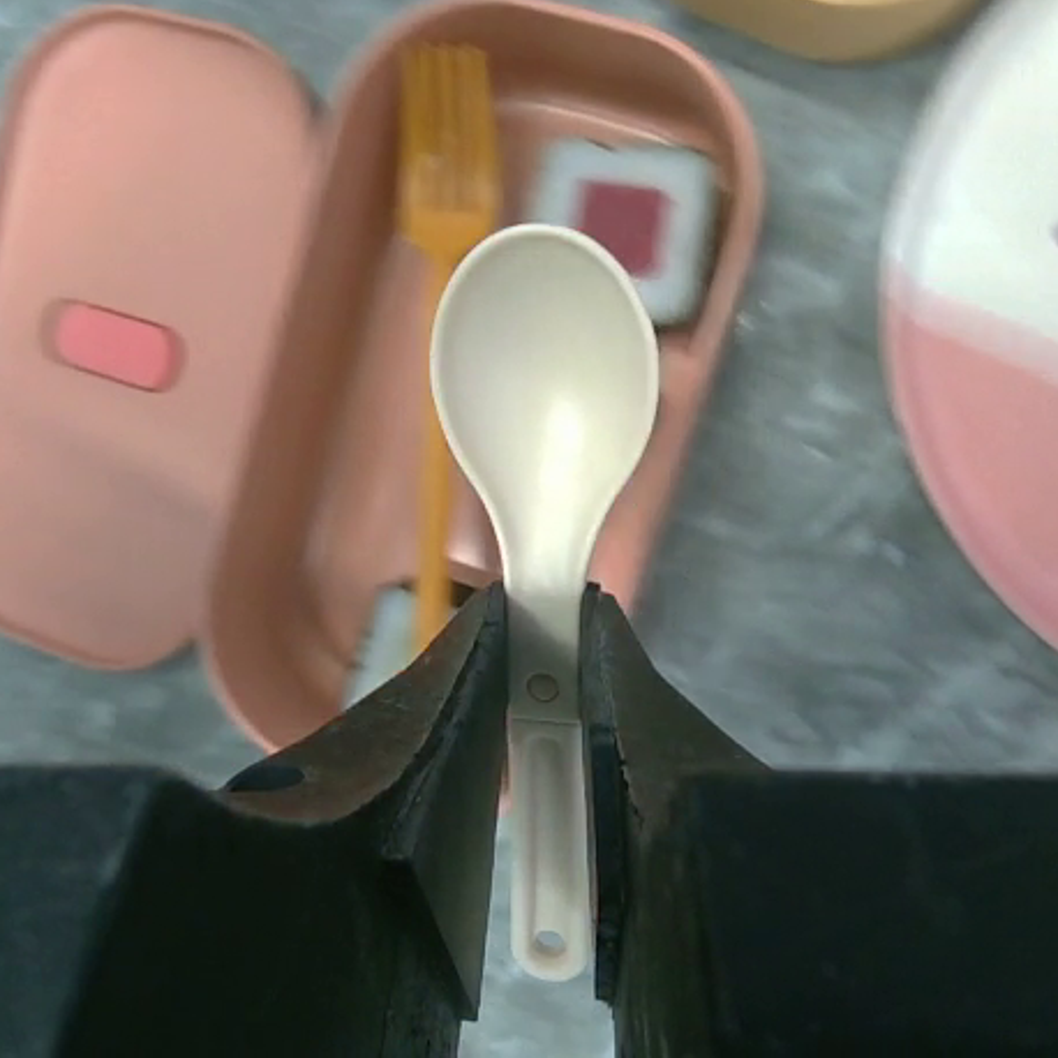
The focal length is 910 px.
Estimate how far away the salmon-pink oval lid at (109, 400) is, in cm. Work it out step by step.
Physical span ≈ 18.9 cm
Opposite edges: (60, 653), (185, 19)
Span in pixels = sqrt((185 - 60)^2 + (653 - 19)^2) = 646 px
Depth = focal length * physical span / span in pixels = 910 * 18.9 / 646 = 26.6 cm
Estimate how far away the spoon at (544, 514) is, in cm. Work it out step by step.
Physical span ≈ 11.8 cm
Opposite edges: (544, 225), (544, 978)
Span in pixels = 978 - 225 = 753 px
Depth = focal length * physical span / span in pixels = 910 * 11.8 / 753 = 14.3 cm
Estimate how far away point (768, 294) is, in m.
0.236
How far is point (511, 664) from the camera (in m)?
0.143
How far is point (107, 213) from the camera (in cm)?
26.3
